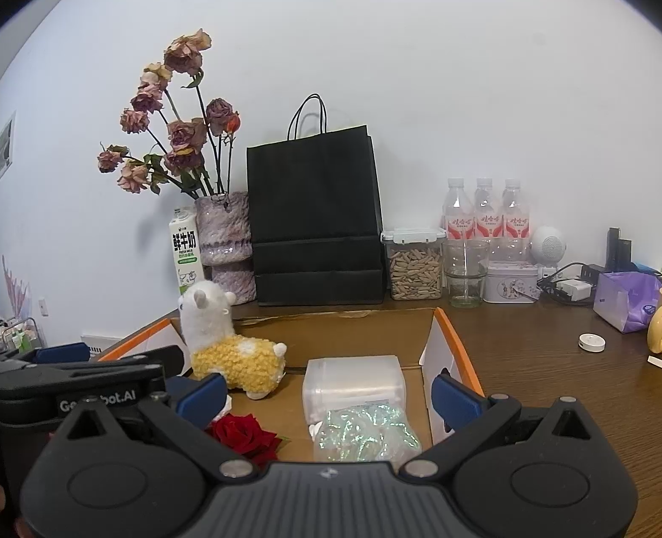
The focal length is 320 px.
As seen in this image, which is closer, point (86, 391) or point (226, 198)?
point (86, 391)

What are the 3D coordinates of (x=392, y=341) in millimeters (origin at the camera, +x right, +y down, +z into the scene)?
(65, 76, 325)

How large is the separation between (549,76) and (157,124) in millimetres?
1025

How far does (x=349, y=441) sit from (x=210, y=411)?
3.74 inches

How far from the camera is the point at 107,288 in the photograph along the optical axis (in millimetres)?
919

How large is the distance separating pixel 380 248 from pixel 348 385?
13.80 inches

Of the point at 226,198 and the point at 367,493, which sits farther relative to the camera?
the point at 226,198

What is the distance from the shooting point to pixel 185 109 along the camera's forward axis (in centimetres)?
71.6

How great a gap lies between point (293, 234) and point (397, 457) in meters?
0.495

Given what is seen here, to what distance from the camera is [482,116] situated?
0.564m

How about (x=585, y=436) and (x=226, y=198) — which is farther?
(x=226, y=198)

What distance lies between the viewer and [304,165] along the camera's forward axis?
57.3 cm

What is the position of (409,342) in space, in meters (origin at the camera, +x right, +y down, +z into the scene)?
(0.083, 0.077, 0.323)

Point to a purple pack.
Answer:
(624, 299)

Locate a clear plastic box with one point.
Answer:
[353,379]

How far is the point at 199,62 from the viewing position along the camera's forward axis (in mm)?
419

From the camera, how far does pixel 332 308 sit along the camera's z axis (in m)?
0.581

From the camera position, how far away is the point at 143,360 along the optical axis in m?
0.137

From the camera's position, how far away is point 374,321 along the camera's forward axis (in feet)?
1.064
